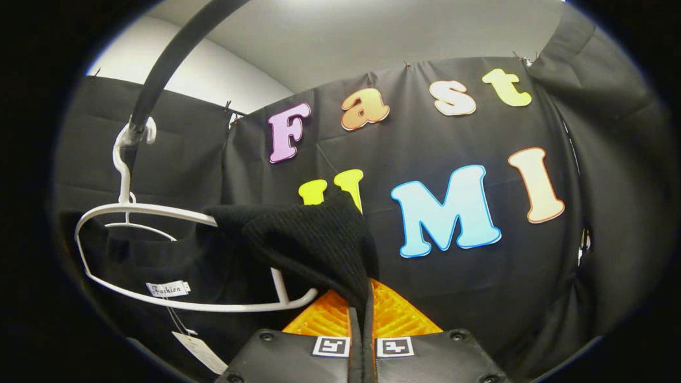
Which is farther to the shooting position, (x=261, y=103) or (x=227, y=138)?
(x=261, y=103)

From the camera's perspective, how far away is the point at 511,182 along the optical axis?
0.531m

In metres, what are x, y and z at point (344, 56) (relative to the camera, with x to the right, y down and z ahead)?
(-0.013, -1.858, 2.017)

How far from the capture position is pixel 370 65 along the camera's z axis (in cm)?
214.2

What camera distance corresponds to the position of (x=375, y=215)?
2.410ft

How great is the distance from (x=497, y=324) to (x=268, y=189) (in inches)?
47.47

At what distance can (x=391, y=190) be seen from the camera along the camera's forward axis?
2.403 ft

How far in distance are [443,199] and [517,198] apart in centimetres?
27.8

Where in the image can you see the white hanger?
(153, 210)

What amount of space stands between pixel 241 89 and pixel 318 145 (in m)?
2.141

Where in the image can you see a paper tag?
(199, 350)

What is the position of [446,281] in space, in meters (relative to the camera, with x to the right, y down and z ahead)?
(0.341, 0.343, 0.561)

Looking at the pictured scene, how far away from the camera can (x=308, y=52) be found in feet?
6.366

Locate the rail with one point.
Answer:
(174, 56)

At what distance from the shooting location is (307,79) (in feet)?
8.034

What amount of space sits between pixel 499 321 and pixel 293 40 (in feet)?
9.972

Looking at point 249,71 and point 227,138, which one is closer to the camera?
point 227,138

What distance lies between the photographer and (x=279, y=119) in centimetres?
107.0

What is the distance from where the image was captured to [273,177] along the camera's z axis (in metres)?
0.999

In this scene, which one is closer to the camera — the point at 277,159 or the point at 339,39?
the point at 277,159
